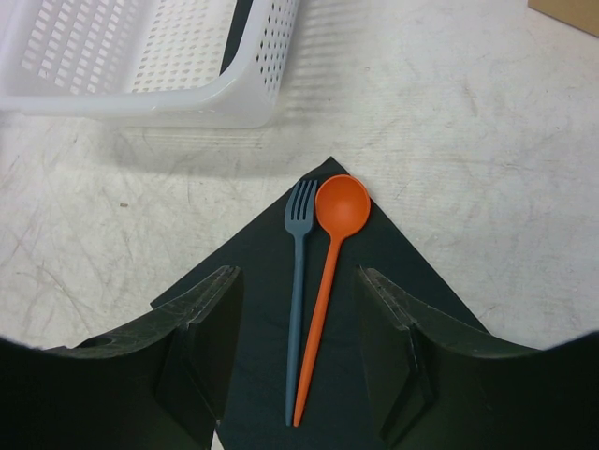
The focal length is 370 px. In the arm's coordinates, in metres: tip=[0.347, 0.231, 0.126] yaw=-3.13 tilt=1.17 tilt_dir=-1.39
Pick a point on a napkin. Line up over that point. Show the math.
Napkin: pixel (343, 298)
Where the gripper would land: (359, 294)
Error right in the image ≈ -0.011 m
Error up in the image ≈ -0.003 m
Image right, in the arm's axes = (cos(yaw), sin(yaw)) = (cos(-3.13), sin(-3.13)) = (-1.000, -0.012)
Image up, in the arm's axes = (-sin(yaw), cos(yaw)) = (0.012, -1.000)
Move = error right · image right + error up · image up = -0.011 · (-1.000, -0.012) + (-0.003) · (0.012, -1.000) = (0.011, 0.003) m
New position = tip + move = (0.347, 0.231) + (0.011, 0.003) = (0.358, 0.234) m
Distance to move = √(0.011² + 0.003²) = 0.011 m
Lined up before the move (within 0.02 m)? 0.011 < 0.02, so yes
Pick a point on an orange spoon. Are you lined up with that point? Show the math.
Orange spoon: pixel (328, 281)
Where the gripper would land: (359, 294)
Error right in the image ≈ -0.020 m
Error up in the image ≈ 0.008 m
Image right, in the arm's axes = (cos(yaw), sin(yaw)) = (cos(-3.13), sin(-3.13)) = (-1.000, -0.012)
Image up, in the arm's axes = (-sin(yaw), cos(yaw)) = (0.012, -1.000)
Move = error right · image right + error up · image up = -0.020 · (-1.000, -0.012) + 0.008 · (0.012, -1.000) = (0.020, -0.008) m
New position = tip + move = (0.347, 0.231) + (0.020, -0.008) = (0.367, 0.223) m
Distance to move = √(0.020² + (-0.008)²) = 0.022 m
Lined up (within 0.02 m)? 0.022 ≥ 0.02, so no
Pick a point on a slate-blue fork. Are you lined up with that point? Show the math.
Slate-blue fork: pixel (299, 281)
Where the gripper would land: (359, 294)
Error right in the image ≈ -0.042 m
Error up in the image ≈ 0.009 m
Image right, in the arm's axes = (cos(yaw), sin(yaw)) = (cos(-3.13), sin(-3.13)) = (-1.000, -0.012)
Image up, in the arm's axes = (-sin(yaw), cos(yaw)) = (0.012, -1.000)
Move = error right · image right + error up · image up = -0.042 · (-1.000, -0.012) + 0.009 · (0.012, -1.000) = (0.042, -0.008) m
New position = tip + move = (0.347, 0.231) + (0.042, -0.008) = (0.389, 0.223) m
Distance to move = √(0.042² + (-0.008)²) = 0.043 m
Lined up (within 0.02 m)? 0.043 ≥ 0.02, so no
